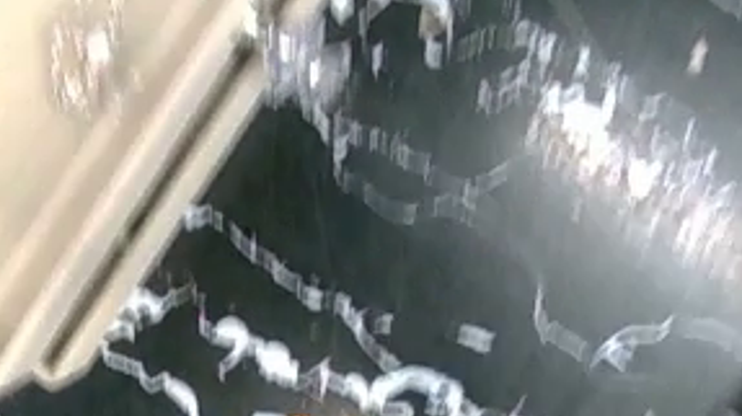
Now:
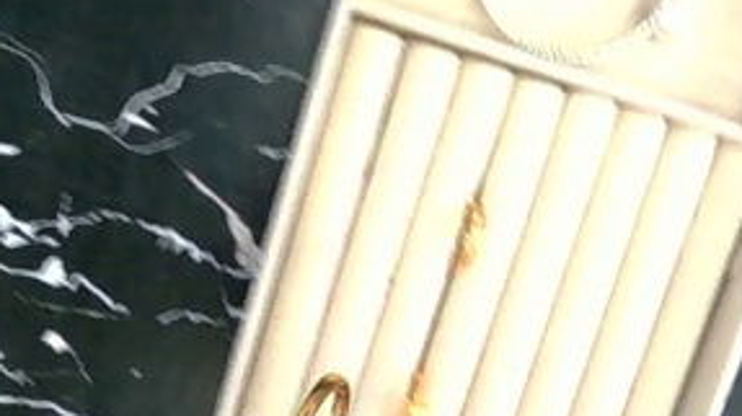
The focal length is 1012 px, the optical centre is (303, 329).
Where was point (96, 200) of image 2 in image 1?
[551, 410]
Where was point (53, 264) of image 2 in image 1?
out of view
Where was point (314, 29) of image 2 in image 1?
out of view
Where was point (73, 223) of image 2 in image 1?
out of view
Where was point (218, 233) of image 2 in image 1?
out of view
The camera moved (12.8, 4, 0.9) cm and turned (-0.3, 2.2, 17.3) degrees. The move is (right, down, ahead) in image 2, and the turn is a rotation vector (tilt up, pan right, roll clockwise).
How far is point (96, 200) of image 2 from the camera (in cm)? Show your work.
Match in image 1: (551, 410)
Lens distortion: small
Corrected for the turn = (551, 410) rotated by (0.3, -2.2, -17.3) degrees = (523, 333)
Disparity in x = 523 - 96 = 427 px
Pixels from centre = 523 - 303 = 220 px
Depth = (focal length * move right - pixels from centre * move ahead) / disparity = (1012 * 12.8 - 220 * 0.9) / 427 = (12953.6 - 198) / 427 = 12755.6 / 427 = 29.9 cm
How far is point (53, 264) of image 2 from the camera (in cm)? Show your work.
Match in image 1: out of view, so can't triangulate
Estimated depth: about 30.3 cm
